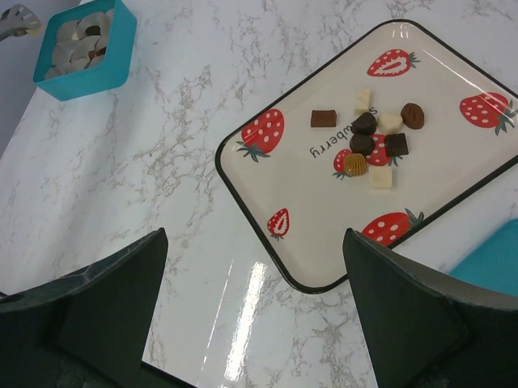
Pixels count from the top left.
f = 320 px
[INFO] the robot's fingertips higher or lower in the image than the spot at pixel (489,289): Higher
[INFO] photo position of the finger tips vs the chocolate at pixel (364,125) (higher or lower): Lower
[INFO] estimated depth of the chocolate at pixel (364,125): 41.9 cm
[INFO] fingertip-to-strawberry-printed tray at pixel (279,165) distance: 31.4 cm
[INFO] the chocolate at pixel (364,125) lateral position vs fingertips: Right: 14.6 cm
